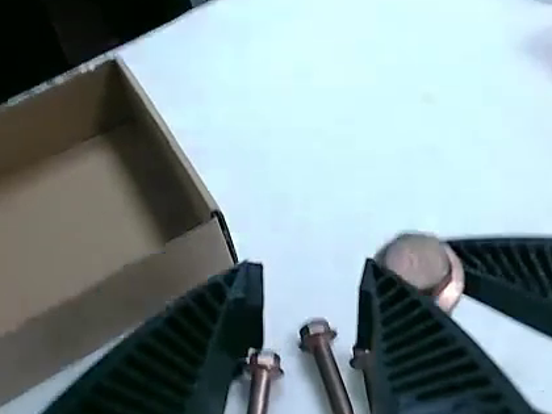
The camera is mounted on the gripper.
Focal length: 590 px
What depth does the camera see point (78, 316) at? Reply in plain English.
It's about 12.0 in away.
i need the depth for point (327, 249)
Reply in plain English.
Estimated at 13.6 in.
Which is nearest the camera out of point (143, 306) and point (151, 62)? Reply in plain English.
Should be point (143, 306).
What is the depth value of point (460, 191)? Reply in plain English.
Looks like 13.9 in.
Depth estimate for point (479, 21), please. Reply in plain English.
About 17.6 in.
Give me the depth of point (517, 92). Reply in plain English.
Around 15.6 in.
